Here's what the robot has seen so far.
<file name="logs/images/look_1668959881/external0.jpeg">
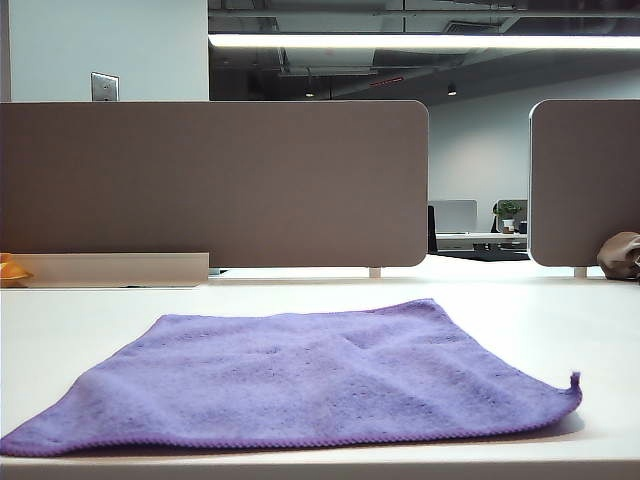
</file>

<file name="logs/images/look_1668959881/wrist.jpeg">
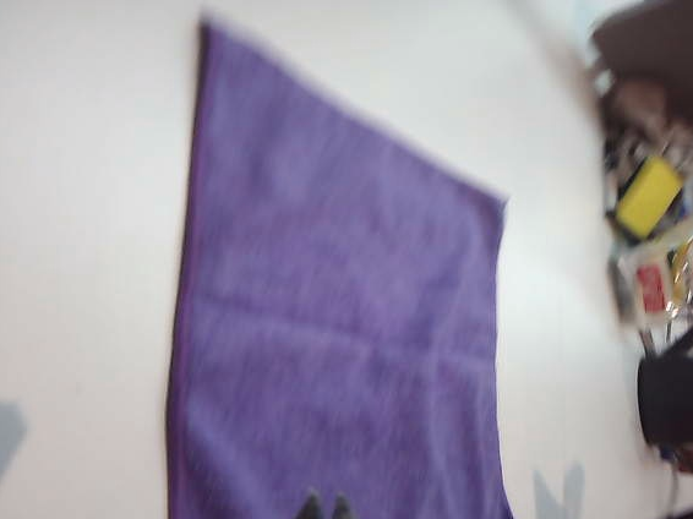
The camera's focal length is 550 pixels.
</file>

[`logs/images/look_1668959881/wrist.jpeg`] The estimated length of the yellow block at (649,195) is eleven centimetres.
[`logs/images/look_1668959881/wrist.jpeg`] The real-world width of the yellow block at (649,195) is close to seven centimetres.
